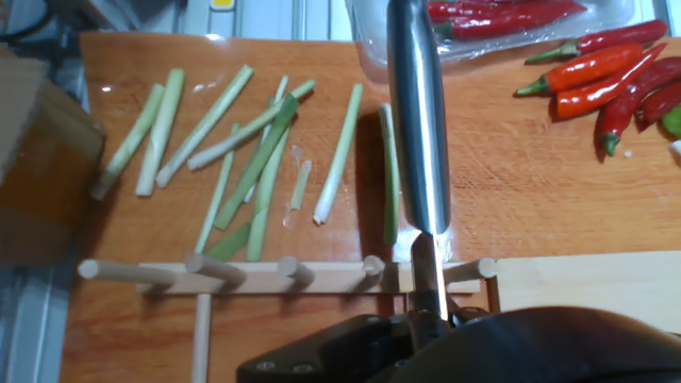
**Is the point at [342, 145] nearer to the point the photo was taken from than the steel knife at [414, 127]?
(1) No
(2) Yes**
1

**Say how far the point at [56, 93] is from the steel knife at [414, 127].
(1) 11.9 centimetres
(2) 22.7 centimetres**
2

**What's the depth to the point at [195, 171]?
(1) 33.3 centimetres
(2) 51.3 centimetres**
1

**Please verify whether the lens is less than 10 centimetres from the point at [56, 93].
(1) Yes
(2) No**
2

